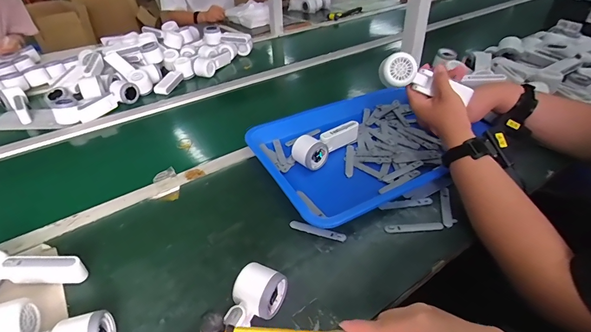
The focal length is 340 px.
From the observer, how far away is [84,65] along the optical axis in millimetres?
964

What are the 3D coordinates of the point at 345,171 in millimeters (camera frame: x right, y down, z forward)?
(101, 10, 681)

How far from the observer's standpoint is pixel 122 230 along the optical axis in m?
0.565

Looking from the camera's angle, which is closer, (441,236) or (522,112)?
(441,236)

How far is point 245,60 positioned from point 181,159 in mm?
448

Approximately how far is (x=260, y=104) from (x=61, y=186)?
46.17 inches

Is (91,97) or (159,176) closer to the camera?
(159,176)

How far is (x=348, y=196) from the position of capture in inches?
24.64

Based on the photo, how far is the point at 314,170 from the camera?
675 millimetres

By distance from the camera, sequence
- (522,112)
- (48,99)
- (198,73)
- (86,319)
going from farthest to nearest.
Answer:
(198,73)
(48,99)
(522,112)
(86,319)

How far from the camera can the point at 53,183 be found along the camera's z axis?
0.863 m

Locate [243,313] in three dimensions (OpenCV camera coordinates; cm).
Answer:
(-6.3, 17.9, 40.7)

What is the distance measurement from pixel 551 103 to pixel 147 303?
0.836 m

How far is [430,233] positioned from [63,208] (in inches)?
34.93

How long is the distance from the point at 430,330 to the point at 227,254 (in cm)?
31.0

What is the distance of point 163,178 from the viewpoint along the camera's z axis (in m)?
0.671

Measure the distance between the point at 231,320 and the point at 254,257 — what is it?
0.448 feet

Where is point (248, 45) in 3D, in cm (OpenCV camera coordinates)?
(-17.2, -44.0, 122.1)

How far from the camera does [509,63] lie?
956 millimetres

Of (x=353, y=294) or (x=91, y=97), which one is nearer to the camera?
(x=353, y=294)

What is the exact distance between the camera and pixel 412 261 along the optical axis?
0.512 metres

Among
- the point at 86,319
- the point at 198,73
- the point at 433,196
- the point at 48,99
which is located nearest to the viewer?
the point at 86,319

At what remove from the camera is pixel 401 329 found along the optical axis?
0.328 m
